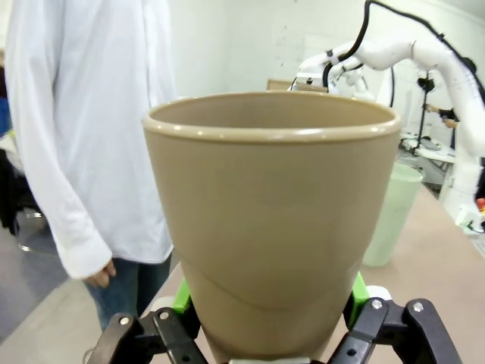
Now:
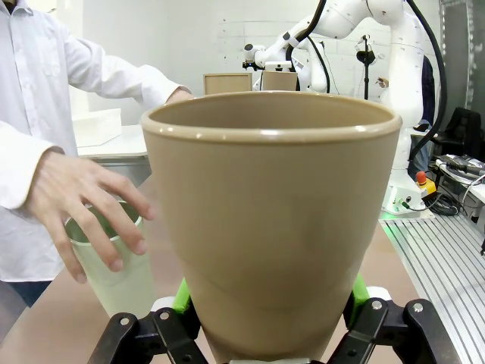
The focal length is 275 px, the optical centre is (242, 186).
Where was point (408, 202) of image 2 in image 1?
[471, 225]
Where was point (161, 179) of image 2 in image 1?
on the gripper
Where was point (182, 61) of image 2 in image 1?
[238, 62]
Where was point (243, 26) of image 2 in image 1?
[303, 36]
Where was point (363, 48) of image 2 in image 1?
[424, 76]
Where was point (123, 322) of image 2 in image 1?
on the gripper
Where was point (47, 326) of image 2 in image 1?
hidden
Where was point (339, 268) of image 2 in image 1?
on the gripper
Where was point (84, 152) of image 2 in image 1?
hidden
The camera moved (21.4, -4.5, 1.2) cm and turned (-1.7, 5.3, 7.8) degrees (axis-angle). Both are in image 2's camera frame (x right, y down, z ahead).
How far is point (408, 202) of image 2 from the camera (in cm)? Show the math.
In image 1: (471, 225)
Lens distortion: too large to triangulate
Estimated depth ~ 81.9 cm
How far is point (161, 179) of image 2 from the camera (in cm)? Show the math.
In image 1: it moves with the camera, so can't triangulate
Estimated depth ~ 6.6 cm
